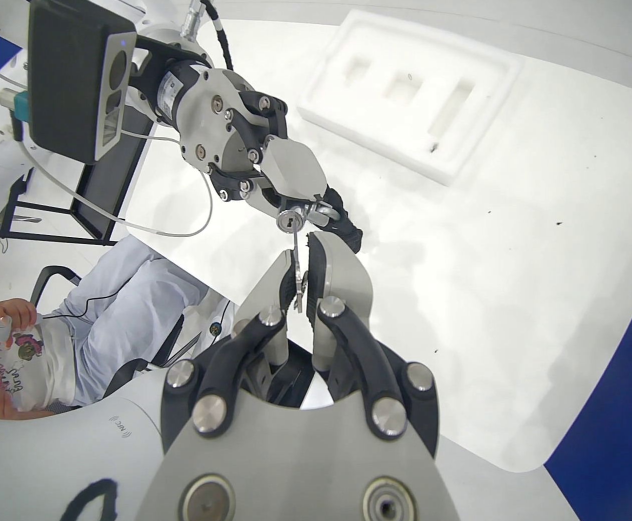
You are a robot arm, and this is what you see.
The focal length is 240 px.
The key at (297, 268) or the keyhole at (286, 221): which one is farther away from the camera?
The keyhole.
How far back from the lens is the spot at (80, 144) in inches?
~4.2 inches.
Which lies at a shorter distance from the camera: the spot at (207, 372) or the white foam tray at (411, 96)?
The spot at (207, 372).
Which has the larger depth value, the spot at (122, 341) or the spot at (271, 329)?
The spot at (122, 341).
